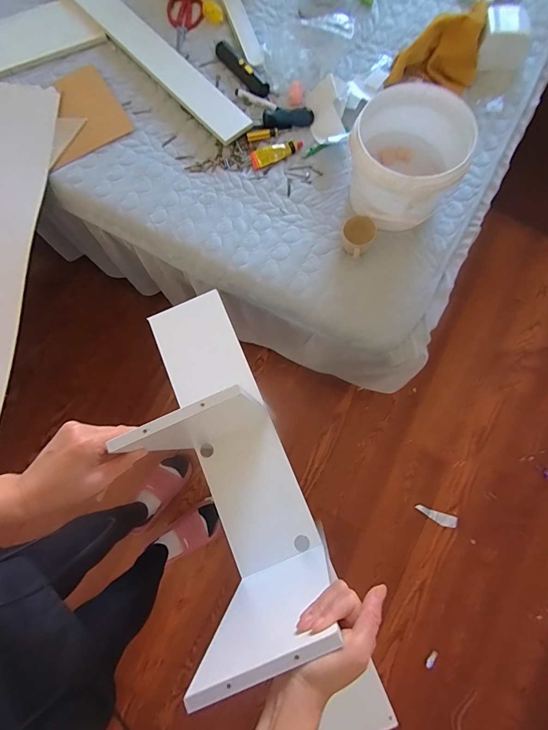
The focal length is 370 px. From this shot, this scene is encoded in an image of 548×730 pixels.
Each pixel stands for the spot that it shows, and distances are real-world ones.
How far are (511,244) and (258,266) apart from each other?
3.193 feet

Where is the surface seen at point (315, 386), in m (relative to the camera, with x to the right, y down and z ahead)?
(0.124, 0.065, 1.090)

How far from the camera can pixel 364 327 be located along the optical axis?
0.69 metres

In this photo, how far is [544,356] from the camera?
1149 mm

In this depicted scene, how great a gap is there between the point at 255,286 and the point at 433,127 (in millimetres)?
428

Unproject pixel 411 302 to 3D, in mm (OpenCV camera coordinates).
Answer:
(259, -117, 690)

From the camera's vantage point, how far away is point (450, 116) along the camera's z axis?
0.65 metres

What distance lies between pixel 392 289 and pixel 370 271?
5.4cm

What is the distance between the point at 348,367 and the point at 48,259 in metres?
0.89

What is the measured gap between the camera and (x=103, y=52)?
0.81 metres

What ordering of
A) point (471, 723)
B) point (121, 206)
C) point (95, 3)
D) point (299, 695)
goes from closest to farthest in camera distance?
point (299, 695) → point (121, 206) → point (95, 3) → point (471, 723)

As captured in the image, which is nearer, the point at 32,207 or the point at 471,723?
the point at 32,207

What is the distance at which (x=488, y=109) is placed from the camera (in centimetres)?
75.7

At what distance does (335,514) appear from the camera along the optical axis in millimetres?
1048

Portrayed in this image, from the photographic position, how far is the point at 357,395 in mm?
1087

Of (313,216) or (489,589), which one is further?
(489,589)

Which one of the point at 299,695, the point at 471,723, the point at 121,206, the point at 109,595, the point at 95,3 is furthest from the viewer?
the point at 471,723

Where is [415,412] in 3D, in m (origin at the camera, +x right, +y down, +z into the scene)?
(0.436, 0.147, 1.130)

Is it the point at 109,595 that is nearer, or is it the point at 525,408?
the point at 109,595

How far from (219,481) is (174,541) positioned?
457 millimetres

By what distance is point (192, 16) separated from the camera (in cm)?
84.0

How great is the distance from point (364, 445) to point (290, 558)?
549mm

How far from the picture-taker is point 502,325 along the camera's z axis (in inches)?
46.00
